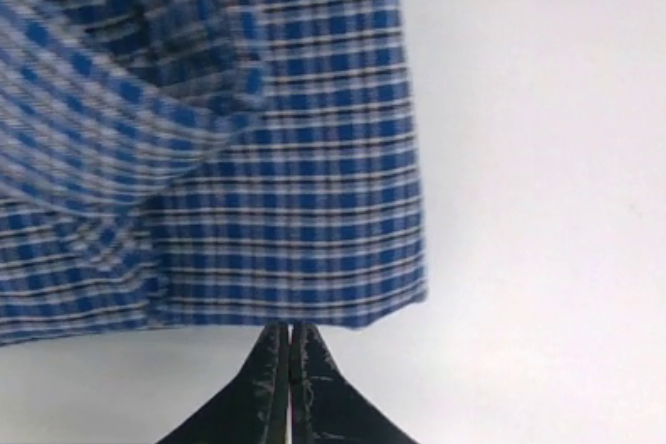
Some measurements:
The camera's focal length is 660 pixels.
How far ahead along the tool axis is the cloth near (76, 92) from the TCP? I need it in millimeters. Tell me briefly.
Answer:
13 millimetres ahead.
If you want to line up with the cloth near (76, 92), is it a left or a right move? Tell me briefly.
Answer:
From what I can see, left.
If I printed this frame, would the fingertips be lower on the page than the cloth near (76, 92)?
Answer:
Yes.
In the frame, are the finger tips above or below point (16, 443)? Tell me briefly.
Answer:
The finger tips appear above point (16, 443) in the frame.
